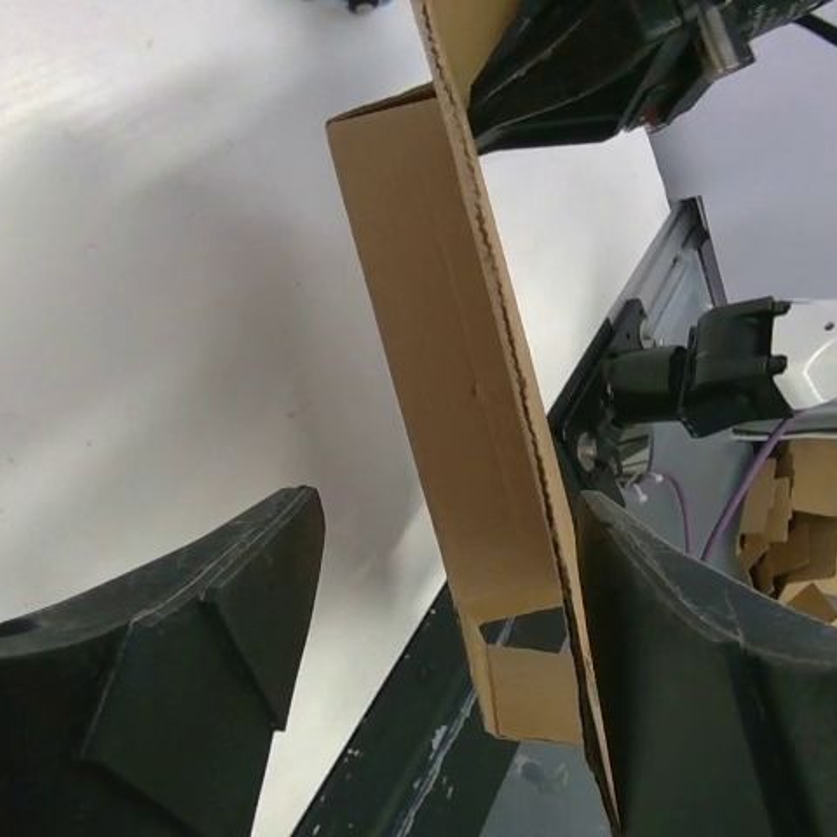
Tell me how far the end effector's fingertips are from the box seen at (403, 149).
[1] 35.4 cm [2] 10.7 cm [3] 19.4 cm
2

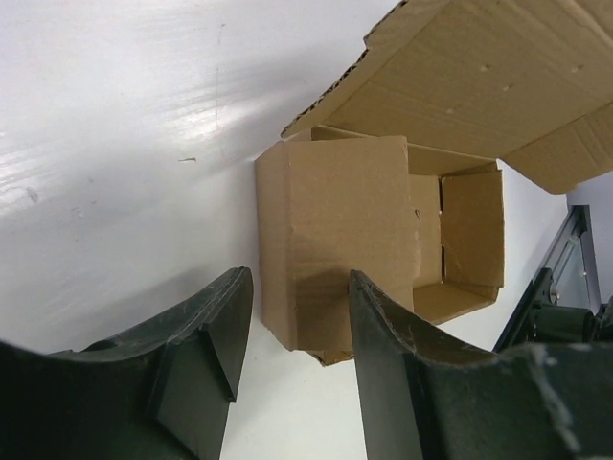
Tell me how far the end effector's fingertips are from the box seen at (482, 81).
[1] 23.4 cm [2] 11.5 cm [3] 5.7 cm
2

